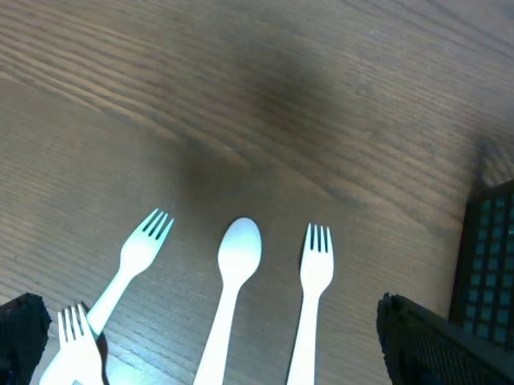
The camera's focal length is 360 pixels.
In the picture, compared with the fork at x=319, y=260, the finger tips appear lower.
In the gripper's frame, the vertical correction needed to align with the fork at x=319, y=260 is 10.3 centimeters down.
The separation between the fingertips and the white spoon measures 19.0 centimeters.
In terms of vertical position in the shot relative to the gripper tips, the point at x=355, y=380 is further down.
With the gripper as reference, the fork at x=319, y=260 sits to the right.
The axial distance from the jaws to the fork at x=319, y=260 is 15.9 centimeters.
